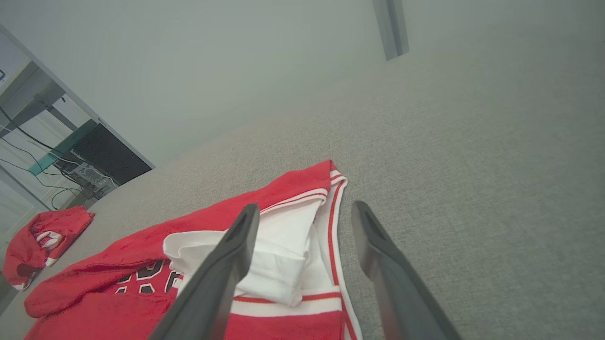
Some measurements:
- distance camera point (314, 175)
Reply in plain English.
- From the viewpoint of this photo, point (314, 175) is 0.224 meters away.
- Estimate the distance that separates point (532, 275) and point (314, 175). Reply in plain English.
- The vector from point (532, 275) to point (314, 175) has a length of 0.166 meters.
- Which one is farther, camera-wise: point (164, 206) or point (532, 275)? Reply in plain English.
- In terms of distance to the camera, between point (164, 206) and point (532, 275) the larger belongs to point (164, 206).
